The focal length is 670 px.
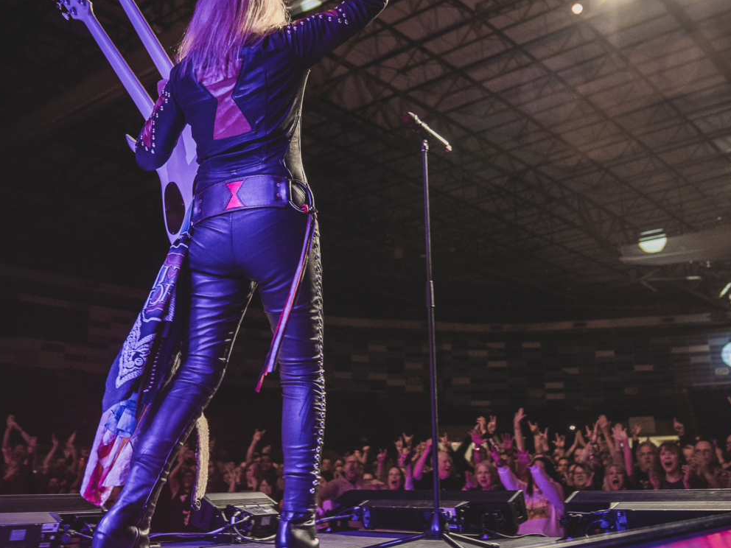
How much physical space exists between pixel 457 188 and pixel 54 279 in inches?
347

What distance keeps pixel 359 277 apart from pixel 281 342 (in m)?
16.2

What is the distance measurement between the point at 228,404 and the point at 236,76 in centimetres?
1418

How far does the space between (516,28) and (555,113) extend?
2.51m

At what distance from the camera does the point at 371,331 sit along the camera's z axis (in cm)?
1844

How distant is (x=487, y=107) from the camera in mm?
11330

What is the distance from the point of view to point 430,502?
125 inches

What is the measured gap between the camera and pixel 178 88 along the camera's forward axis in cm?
193

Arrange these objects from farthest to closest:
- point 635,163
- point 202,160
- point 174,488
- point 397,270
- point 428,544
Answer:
point 397,270
point 635,163
point 174,488
point 428,544
point 202,160

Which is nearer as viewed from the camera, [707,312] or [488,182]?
[488,182]

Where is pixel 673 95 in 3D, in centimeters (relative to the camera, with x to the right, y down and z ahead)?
(511, -296, 1106)

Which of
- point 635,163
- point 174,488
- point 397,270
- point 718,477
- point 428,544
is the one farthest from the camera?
point 397,270

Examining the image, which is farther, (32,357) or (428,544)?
(32,357)

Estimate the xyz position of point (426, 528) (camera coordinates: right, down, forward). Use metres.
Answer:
(0.28, 1.18, 3.13)

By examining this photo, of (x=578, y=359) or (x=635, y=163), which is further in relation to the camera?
(x=578, y=359)

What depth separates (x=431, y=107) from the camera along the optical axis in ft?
37.0

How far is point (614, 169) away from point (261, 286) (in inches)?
513

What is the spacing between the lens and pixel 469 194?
1467cm

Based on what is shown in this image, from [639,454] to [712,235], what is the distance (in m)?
6.98

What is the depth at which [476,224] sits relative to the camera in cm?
1583

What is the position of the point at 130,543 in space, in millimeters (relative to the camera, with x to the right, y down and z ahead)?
(-528, 605, 1507)

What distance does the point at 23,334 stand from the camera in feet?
44.0

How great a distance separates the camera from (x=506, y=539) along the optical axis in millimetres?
3209
